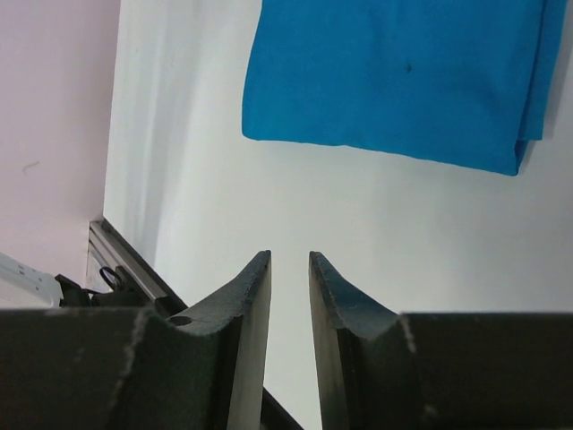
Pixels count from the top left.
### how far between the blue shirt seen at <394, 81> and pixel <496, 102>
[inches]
The distance is about 2.7 inches.

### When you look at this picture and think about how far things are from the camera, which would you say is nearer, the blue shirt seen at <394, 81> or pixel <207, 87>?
That would be the blue shirt seen at <394, 81>.

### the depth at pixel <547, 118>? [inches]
I'd say 7.2 inches.

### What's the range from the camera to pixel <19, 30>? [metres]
It's 0.619 metres away.

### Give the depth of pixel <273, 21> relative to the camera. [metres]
Around 0.322 metres.

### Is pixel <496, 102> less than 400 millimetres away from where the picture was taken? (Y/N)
Y

